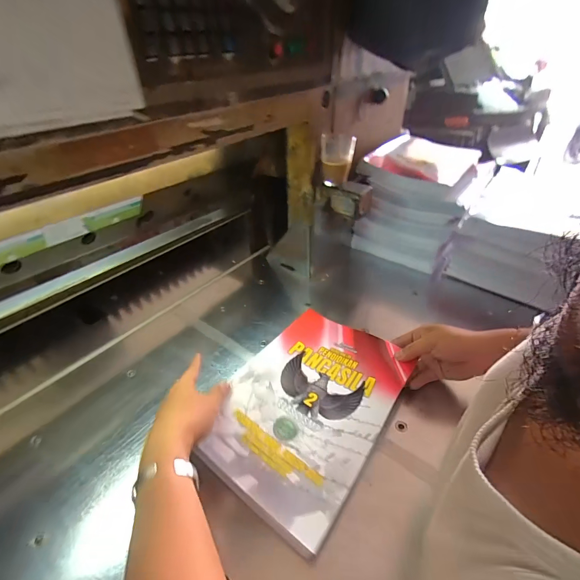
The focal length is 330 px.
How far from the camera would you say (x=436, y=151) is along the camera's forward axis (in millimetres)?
837

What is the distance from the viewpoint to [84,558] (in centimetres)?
56.1

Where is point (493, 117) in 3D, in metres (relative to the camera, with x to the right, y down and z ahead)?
(1.014, -0.856, 1.621)

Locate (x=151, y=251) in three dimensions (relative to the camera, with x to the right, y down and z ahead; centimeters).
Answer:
(-25.9, -7.3, 61.0)

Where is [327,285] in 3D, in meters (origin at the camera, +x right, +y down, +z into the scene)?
(0.089, -0.011, 0.783)

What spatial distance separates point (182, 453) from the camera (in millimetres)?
339

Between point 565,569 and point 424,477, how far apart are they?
314 millimetres

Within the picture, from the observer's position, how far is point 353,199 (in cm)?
66.0

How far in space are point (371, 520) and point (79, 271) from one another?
54.1 cm

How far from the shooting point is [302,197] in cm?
71.9

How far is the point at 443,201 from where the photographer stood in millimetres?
667

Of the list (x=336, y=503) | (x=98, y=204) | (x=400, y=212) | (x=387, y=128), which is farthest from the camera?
(x=387, y=128)

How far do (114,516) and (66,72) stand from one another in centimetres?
70.6

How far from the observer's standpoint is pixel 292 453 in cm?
41.9

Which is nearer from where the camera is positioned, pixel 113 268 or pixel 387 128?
pixel 113 268

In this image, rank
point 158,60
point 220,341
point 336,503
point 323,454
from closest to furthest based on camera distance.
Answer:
point 158,60 < point 336,503 < point 323,454 < point 220,341

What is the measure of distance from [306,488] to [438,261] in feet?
1.802

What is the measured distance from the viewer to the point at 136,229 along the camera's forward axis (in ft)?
1.812

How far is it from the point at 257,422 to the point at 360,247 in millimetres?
529

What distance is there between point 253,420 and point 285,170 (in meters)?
0.510

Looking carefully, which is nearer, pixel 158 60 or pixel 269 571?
pixel 158 60

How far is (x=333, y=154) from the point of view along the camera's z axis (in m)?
0.679

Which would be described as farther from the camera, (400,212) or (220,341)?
(400,212)
